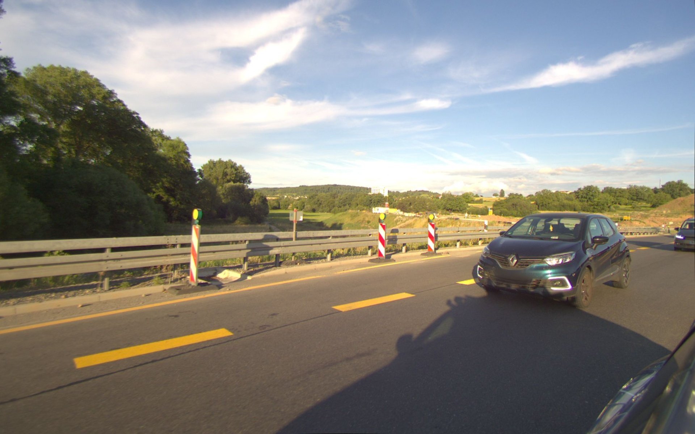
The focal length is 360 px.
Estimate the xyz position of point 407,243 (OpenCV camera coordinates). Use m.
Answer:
(2.82, 1.31, 15.77)

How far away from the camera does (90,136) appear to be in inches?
2622

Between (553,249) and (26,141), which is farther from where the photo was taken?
(26,141)

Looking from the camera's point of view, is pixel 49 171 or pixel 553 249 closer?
pixel 553 249

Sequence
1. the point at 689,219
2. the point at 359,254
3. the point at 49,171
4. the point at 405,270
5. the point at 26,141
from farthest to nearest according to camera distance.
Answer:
the point at 49,171 → the point at 26,141 → the point at 689,219 → the point at 359,254 → the point at 405,270

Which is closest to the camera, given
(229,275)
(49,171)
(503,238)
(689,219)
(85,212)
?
(503,238)

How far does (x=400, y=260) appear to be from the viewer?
11.2 meters

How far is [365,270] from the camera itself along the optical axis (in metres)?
9.23

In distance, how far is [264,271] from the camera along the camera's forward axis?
856 cm

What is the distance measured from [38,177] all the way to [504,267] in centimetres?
6400

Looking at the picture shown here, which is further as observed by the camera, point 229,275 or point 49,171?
point 49,171

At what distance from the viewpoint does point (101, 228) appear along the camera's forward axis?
51901 millimetres

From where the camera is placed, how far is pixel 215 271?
352 inches

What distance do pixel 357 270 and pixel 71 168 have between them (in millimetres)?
59674

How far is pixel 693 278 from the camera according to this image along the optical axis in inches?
344

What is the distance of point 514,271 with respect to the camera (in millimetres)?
6221

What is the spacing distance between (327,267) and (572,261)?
5.75 metres

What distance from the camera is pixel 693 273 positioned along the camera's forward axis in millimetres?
9625

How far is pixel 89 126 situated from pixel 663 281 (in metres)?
85.8

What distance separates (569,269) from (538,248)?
54cm

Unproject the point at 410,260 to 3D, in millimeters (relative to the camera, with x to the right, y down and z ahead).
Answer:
(2137, 1456, 11414)

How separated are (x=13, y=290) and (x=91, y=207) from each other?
183 feet

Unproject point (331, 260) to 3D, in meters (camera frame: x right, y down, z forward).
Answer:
(-0.33, 1.32, 10.24)
